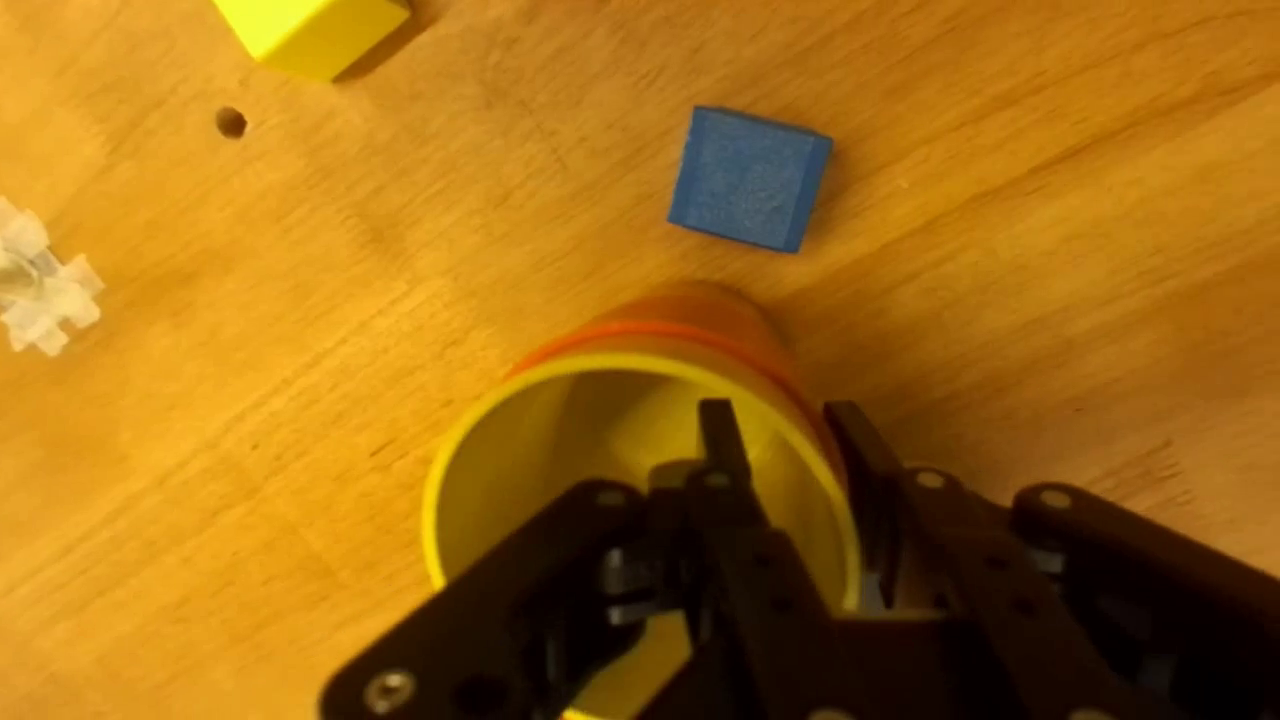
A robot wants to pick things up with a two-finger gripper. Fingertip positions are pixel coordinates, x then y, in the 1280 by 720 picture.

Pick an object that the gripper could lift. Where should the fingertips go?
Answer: [[647, 149], [850, 202]]

